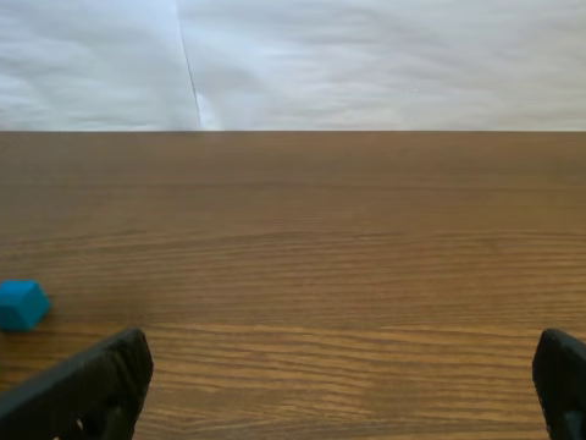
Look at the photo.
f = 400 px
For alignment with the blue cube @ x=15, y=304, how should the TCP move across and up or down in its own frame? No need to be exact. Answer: Move 10 inches left and 5 inches down.
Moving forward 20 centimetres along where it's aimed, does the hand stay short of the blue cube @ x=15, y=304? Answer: No
